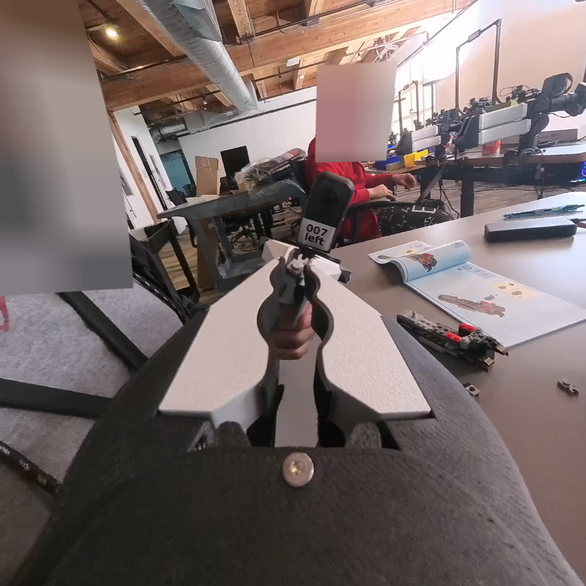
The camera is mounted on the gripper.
<question>The surface at (280, 271) or the surface at (483, 24), farther from camera?</question>
<answer>That would be the surface at (483, 24).</answer>
<question>Estimate depth: the surface at (482, 273).</question>
<answer>I'd say 42.8 centimeters.</answer>
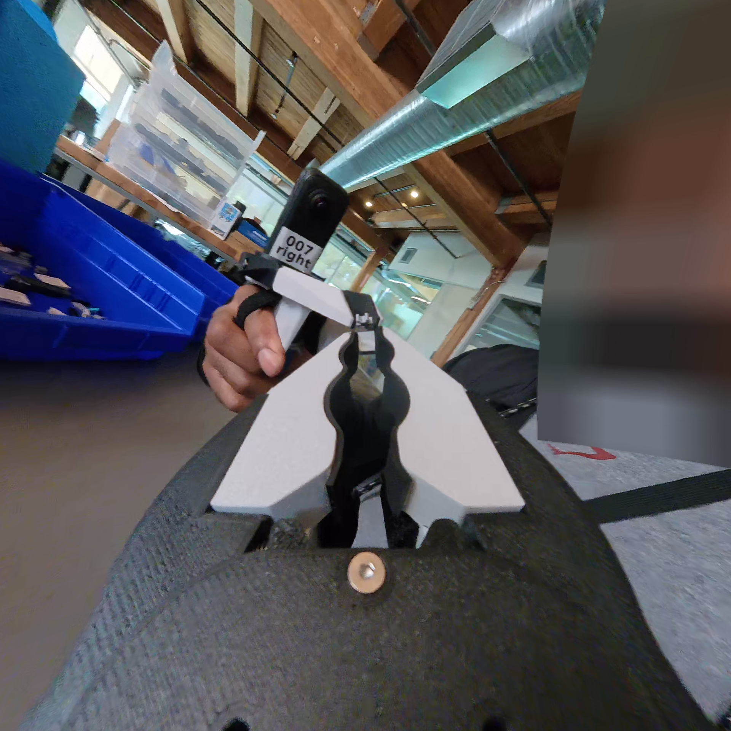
<question>The surface at (103, 454) or the surface at (110, 345), farther from camera?</question>
<answer>That would be the surface at (110, 345).</answer>
<question>Estimate depth: the surface at (720, 607).</question>
<answer>I'd say 14.1 centimeters.</answer>
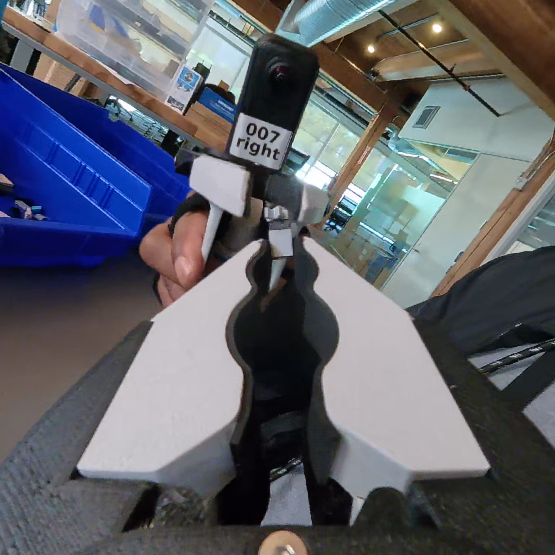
<question>The surface at (530, 311) or the surface at (124, 27), farther from camera?</question>
<answer>That would be the surface at (124, 27).</answer>
<question>Estimate depth: the surface at (71, 177).</question>
<answer>I'd say 44.7 centimeters.</answer>
